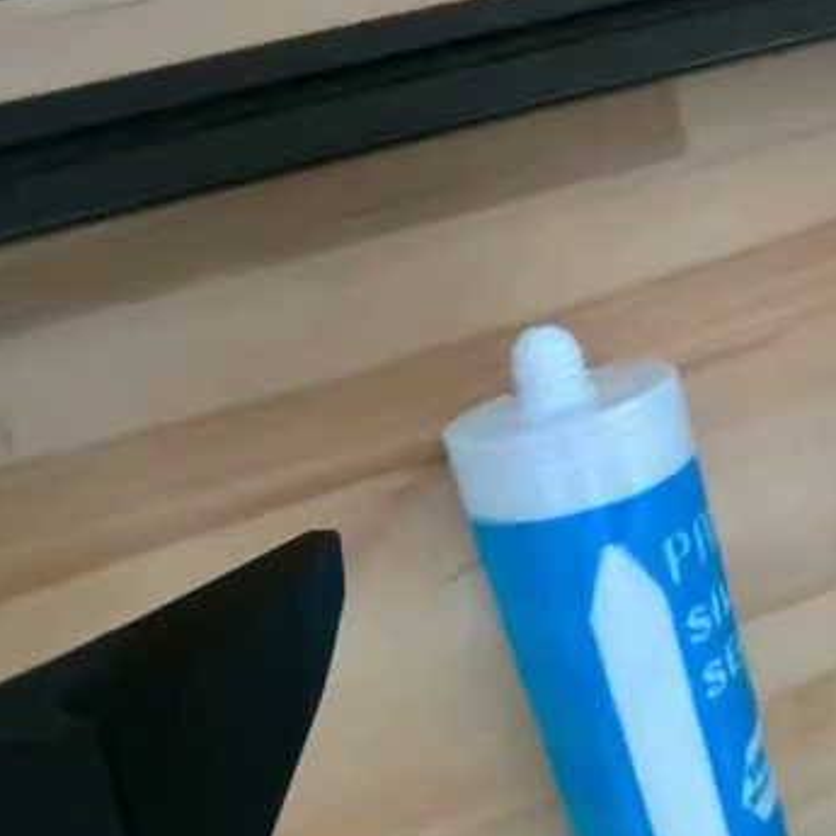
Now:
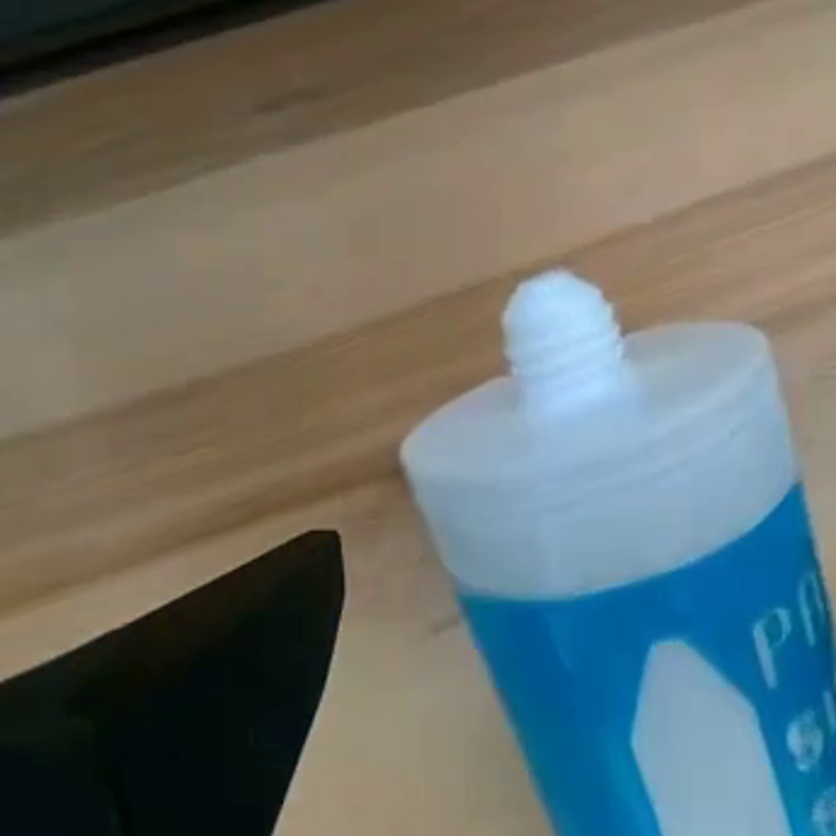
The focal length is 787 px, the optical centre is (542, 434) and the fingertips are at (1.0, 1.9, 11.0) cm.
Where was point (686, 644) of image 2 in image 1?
[623, 551]
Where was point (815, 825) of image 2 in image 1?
[705, 681]
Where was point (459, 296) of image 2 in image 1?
[458, 346]
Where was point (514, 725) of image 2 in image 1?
[503, 616]
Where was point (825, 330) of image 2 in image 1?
[716, 374]
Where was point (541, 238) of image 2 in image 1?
[520, 307]
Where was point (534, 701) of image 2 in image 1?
[525, 594]
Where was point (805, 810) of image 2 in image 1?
[698, 670]
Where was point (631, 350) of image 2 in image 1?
[591, 374]
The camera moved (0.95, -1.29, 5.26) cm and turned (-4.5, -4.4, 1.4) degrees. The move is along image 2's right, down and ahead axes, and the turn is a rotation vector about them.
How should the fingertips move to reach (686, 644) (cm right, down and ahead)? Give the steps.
Match in image 1: (623, 551)
Lens distortion: small
Without the rotation = (623, 551) rotated by (4.5, 4.4, -1.4) degrees = (686, 487)
Shift in y = 487 - 644 = -157 px
Pixels from centre = 487 - 434 = 53 px
Depth = (focal length * move down - pixels from centre * move ahead) / shift = (787 * (-1.29) - 53 * 5.26) / (-157) = (-1015.23 - 278.78) / (-157) = -1294.01 / (-157) = 8.2 cm
Right of the camera = (x - centre x) * depth / focal length = (686 - 542) * 8.2 / 787 = 1.5 cm
Down from the camera = (y - centre y) * depth / focal length = (644 - 434) * 8.2 / 787 = 2.2 cm
Offset = (right, down, depth) - fingertips = (1.5, 2.2, 8.2) - (1.0, 1.9, 11.0) = (0.5, 0.3, -2.8) cm
Would the fingertips close on that exact spot? maybe
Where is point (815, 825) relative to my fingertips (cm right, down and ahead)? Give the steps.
Match in image 1: (705, 681)
Lens distortion: small
Without the rotation = (705, 681) rotated by (4.5, 4.4, -1.4) degrees = (770, 614)
Shift in y = 614 - 825 = -211 px
Pixels from centre = 614 - 434 = 180 px
Depth = (focal length * move down - pixels from centre * move ahead) / shift = (787 * (-1.29) - 180 * 5.26) / (-211) = (-1015.23 - 946.8) / (-211) = -1962.03 / (-211) = 9.3 cm
Right of the camera = (x - centre x) * depth / focal length = (815 - 542) * 9.3 / 787 = 3.2 cm
Down from the camera = (y - centre y) * depth / focal length = (825 - 434) * 9.3 / 787 = 4.6 cm
Offset = (right, down, depth) - fingertips = (3.2, 4.6, 9.3) - (1.0, 1.9, 11.0) = (2.2, 2.7, -1.7) cm
Would the fingertips close on that exact spot? no
